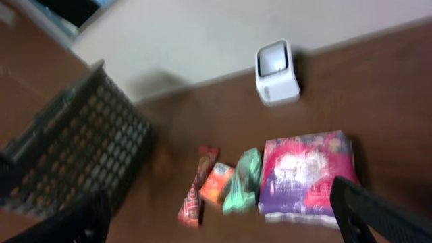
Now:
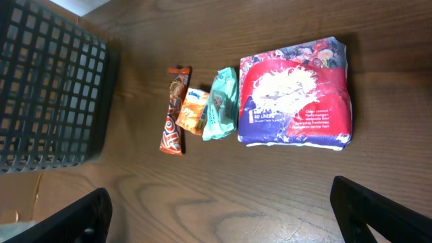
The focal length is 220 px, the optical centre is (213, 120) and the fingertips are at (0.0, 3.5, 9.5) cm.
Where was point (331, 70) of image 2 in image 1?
[340, 153]
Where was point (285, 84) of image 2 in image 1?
[303, 160]
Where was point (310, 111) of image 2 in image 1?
[324, 184]
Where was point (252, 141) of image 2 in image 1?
[272, 209]
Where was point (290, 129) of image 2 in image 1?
[307, 198]
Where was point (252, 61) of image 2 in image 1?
[275, 143]
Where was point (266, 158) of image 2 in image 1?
[283, 233]
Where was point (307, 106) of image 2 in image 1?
[321, 179]
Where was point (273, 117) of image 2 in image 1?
[292, 186]
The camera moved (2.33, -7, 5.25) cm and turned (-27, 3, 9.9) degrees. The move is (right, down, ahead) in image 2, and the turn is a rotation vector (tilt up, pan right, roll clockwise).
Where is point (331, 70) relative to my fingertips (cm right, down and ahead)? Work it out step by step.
In image 1: (340, 153)
Lens distortion: small
Without the rotation = (340, 153) rotated by (27, -3, -9.9) degrees = (327, 25)
Parallax in y = 25 - 70 = -45 px
Pixels from centre = 25 - 120 = -95 px
Depth = (focal length * move down - pixels from centre * move ahead) / parallax = (220 * (-7) - (-95) * 5.25) / (-45) = (-1540 - (-498.75)) / (-45) = -1041.25 / (-45) = 23.1 cm
Right of the camera = (x - centre x) * depth / focal length = (331 - 213) * 23.1 / 220 = 12.4 cm
Down from the camera = (y - centre y) * depth / focal length = (70 - 120) * 23.1 / 220 = -5.2 cm
Offset = (right, down, depth) - fingertips = (12.4, -5.2, 23.1) - (0.0, 3.5, 9.5) = (12.4, -8.7, 13.6) cm
Between the fingers? no
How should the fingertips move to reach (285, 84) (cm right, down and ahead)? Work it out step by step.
In image 1: (303, 160)
Lens distortion: small
Without the rotation = (303, 160) rotated by (27, -3, -9.9) degrees = (290, 39)
Parallax in y = 39 - 84 = -45 px
Pixels from centre = 39 - 120 = -81 px
Depth = (focal length * move down - pixels from centre * move ahead) / parallax = (220 * (-7) - (-81) * 5.25) / (-45) = (-1540 - (-425.25)) / (-45) = -1114.75 / (-45) = 24.8 cm
Right of the camera = (x - centre x) * depth / focal length = (285 - 213) * 24.8 / 220 = 8.1 cm
Down from the camera = (y - centre y) * depth / focal length = (84 - 120) * 24.8 / 220 = -4.1 cm
Offset = (right, down, depth) - fingertips = (8.1, -4.1, 24.8) - (0.0, 3.5, 9.5) = (8.1, -7.6, 15.3) cm
Between the fingers? no
